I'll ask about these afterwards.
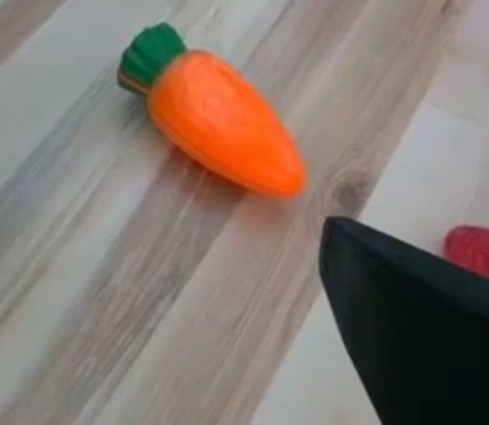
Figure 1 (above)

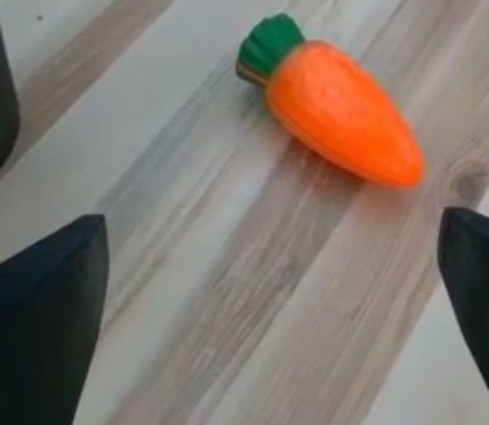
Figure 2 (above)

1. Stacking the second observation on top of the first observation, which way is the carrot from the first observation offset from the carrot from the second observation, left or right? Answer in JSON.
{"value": "left"}
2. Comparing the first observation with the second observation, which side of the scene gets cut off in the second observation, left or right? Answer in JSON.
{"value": "right"}
